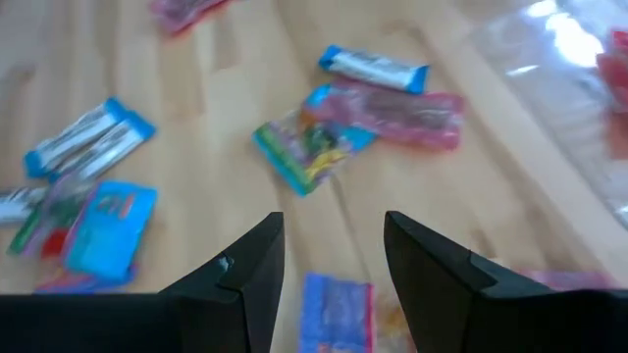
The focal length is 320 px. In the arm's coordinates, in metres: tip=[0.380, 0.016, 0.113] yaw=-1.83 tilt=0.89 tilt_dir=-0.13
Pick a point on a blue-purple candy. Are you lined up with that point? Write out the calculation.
Blue-purple candy: at (334, 314)
Spot straight below the gripper: (356, 288)
Gap right in the image ≈ -0.015 m
Gap up in the image ≈ -0.015 m
Image right, in the arm's axes = (cos(yaw), sin(yaw)) = (cos(-1.83), sin(-1.83)) = (-0.256, -0.967)
Image up, in the arm's axes = (-sin(yaw), cos(yaw)) = (0.967, -0.256)
Move = gap right × image right + gap up × image up = -0.015 × (-0.256, -0.967) + (-0.015) × (0.967, -0.256) = (-0.011, 0.018) m
Goal = tip + move = (0.380, 0.016) + (-0.011, 0.018) = (0.369, 0.034) m
Distance to move = √((-0.011)² + 0.018²) = 0.021 m
Lined up (within 0.02 m)? 0.021 ≥ 0.02, so no
